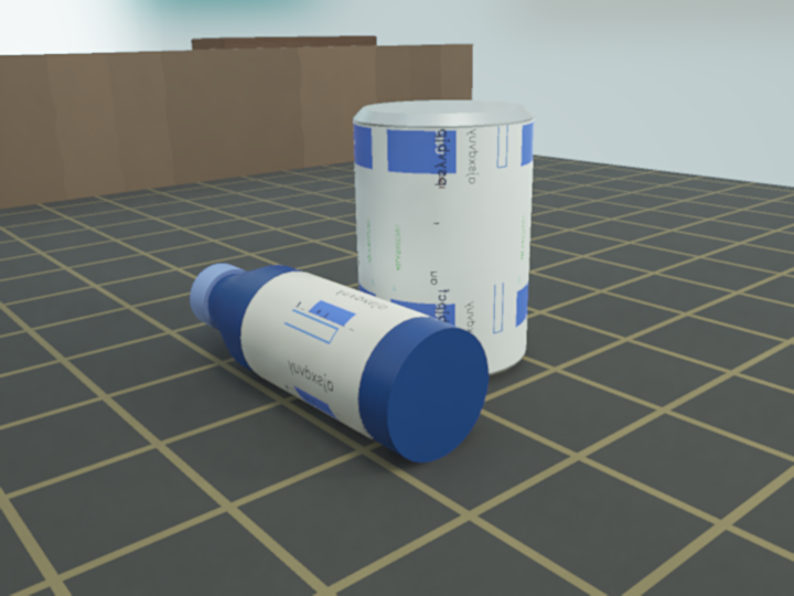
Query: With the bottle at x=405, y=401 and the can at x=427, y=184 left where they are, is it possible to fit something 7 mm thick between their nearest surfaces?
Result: No.
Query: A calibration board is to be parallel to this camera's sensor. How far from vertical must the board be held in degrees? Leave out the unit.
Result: 18
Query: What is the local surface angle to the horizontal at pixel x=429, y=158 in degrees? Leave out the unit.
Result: 90
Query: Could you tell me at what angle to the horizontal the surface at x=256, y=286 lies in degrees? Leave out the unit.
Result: 32
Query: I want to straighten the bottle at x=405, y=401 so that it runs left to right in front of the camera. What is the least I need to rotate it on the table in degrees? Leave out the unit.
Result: 49
